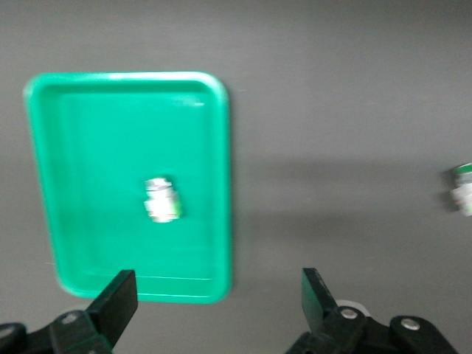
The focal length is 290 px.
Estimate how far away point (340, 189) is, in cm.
40.3
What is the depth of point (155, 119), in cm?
39.6
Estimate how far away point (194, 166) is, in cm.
40.9
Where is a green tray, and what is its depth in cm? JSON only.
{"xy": [112, 132], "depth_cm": 40.5}
